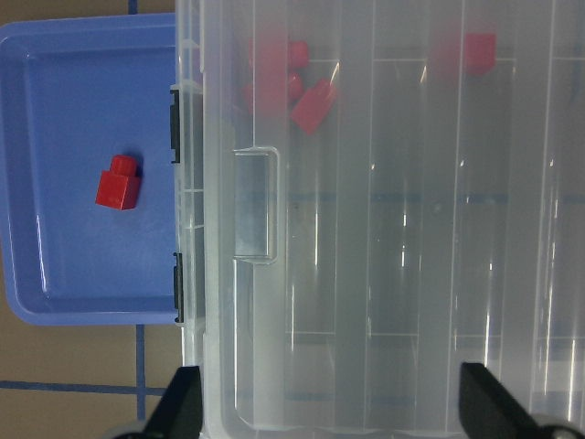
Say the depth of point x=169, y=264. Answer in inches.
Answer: I'd estimate 19.3in.
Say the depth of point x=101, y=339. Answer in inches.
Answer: I'd estimate 19.7in.
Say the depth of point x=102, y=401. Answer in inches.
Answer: I'd estimate 20.1in.
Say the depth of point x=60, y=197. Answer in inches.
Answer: I'd estimate 19.2in.
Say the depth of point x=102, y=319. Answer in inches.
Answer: I'd estimate 18.8in.
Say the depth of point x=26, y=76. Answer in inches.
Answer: I'd estimate 18.6in.
